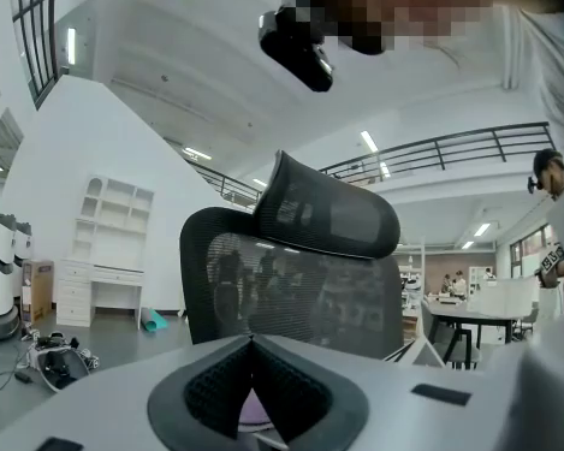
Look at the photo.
How far does the camera sit from the spot at <331, 167>?
1: 15 feet 2: 10 feet 3: 7 feet
1
Say whether the spot at <328, 229> is located less than 0.69 feet from the camera that shot this.
1: No 2: Yes
1
is the camera less than 2 feet away from the spot at <98, 328>
1: No 2: Yes
1
Let me check the distance from the spot at <253, 237> to the spot at <331, 167>.
1: 31 feet 2: 16 feet
2
Estimate the real-world distance between the spot at <135, 120> and the spot at <98, 328>.
1: 3 feet 2: 2 feet 3: 10 feet 4: 6 feet
3
